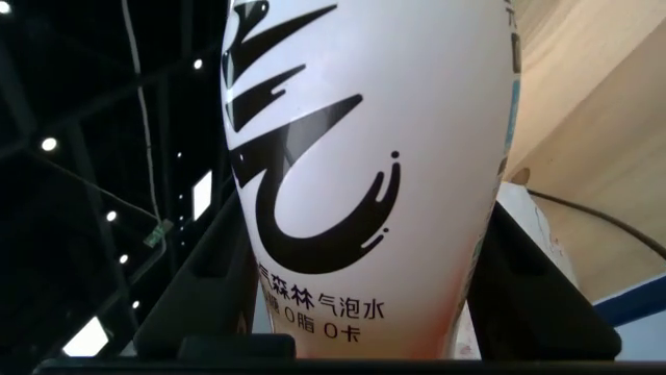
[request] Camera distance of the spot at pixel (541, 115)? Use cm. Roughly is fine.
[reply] 41 centimetres or so.
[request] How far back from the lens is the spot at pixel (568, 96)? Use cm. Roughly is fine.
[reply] Its depth is about 39 centimetres.
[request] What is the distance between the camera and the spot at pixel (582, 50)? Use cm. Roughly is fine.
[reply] The depth is 36 centimetres.
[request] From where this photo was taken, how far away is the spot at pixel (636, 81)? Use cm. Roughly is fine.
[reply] About 35 centimetres from the camera.
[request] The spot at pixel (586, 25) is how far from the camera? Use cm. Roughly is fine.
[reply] That's 34 centimetres.
